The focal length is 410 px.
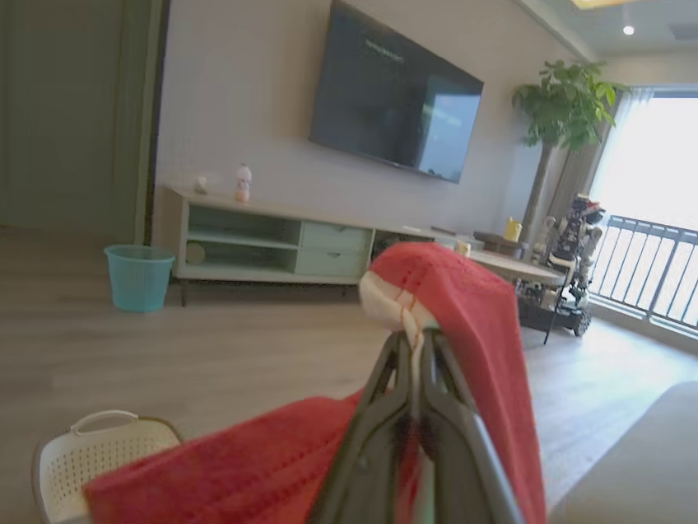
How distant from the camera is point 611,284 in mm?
3272

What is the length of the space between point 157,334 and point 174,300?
434 mm

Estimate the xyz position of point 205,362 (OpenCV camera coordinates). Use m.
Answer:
(-0.515, 0.366, 1.567)

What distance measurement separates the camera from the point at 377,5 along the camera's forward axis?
213.1 centimetres

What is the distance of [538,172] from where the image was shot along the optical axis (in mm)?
2946

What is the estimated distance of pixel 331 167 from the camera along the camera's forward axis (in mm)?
2338

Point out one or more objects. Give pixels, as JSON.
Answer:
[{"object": "garment", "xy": [458, 306]}]

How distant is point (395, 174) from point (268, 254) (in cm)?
90.3

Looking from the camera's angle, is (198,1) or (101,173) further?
(101,173)

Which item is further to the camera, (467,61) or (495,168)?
(495,168)

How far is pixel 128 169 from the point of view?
249.2 centimetres

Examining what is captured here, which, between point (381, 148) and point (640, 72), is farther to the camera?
point (640, 72)

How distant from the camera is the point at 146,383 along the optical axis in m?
1.371

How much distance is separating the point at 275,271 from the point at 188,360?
739 mm

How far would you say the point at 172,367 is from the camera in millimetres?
1497

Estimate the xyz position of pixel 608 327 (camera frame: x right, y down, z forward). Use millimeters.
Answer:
(2089, 530, 3037)

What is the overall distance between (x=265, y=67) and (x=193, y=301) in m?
1.195

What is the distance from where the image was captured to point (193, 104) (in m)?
1.976
